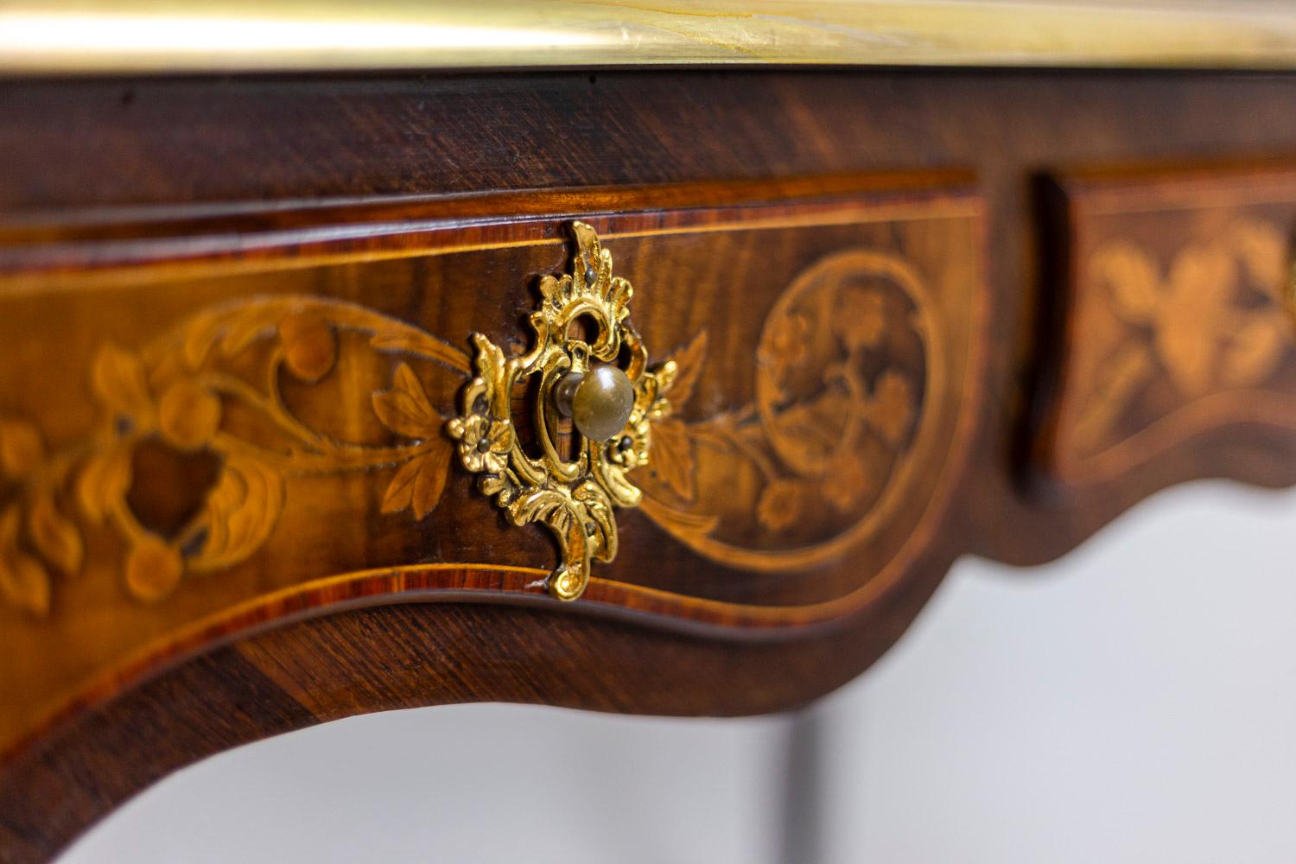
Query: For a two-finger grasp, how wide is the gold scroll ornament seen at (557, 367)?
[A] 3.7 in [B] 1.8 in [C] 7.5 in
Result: B
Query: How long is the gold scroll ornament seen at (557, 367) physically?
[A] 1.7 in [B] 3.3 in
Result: B
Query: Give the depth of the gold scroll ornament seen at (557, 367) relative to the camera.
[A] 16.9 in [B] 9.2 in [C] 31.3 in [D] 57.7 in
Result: A
